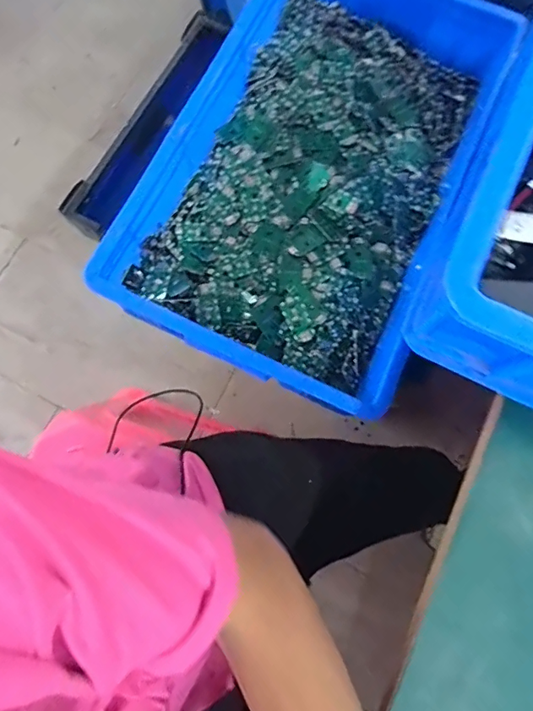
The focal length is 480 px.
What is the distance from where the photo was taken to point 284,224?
685 millimetres

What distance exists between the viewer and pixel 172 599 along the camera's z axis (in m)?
0.255

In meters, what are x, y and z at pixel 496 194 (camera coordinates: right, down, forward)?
(0.139, -0.098, 0.277)

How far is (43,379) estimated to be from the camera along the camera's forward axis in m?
1.092

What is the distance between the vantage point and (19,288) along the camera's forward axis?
1.128 m

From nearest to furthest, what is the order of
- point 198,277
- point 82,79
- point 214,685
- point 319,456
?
point 214,685 → point 319,456 → point 198,277 → point 82,79

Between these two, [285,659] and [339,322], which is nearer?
[285,659]

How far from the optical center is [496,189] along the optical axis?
27.8 cm

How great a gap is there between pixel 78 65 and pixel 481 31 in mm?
1024

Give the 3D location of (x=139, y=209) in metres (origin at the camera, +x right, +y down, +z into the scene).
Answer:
(-0.162, -0.189, 0.598)

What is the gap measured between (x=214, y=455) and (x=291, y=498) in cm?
10.3

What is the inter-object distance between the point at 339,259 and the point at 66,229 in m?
0.783

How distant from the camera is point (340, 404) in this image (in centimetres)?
56.9

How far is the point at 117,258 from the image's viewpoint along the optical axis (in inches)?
23.62

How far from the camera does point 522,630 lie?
587mm

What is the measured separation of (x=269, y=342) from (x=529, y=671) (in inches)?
18.39

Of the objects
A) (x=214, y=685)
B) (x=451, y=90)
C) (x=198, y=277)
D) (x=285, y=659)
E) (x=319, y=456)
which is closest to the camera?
(x=285, y=659)

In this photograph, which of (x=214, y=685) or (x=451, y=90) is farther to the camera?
(x=451, y=90)

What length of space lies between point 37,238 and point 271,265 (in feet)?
2.466

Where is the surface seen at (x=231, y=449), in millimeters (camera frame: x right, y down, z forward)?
(-40, 106, 582)

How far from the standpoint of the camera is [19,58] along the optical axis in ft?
4.001

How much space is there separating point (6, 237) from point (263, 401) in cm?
73.4
